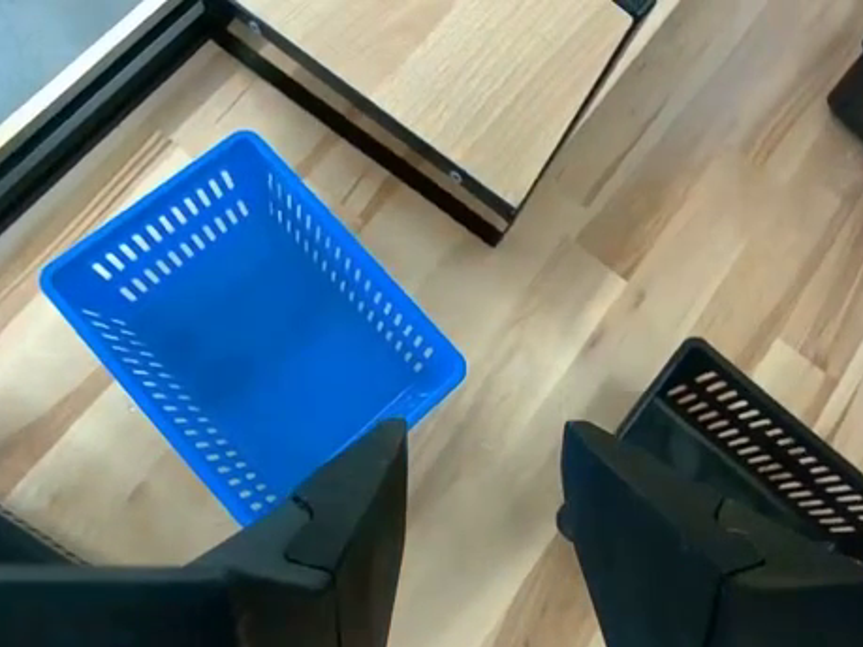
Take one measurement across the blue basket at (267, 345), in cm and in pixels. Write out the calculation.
True size ≈ 11.4 cm
Edges: (148, 414), (355, 239)
Apparent size = sqrt((355 - 148)^2 + (414 - 239)^2) = 271 px
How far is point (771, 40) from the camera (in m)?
0.405
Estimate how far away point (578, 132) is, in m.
0.371
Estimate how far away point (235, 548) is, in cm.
6.2
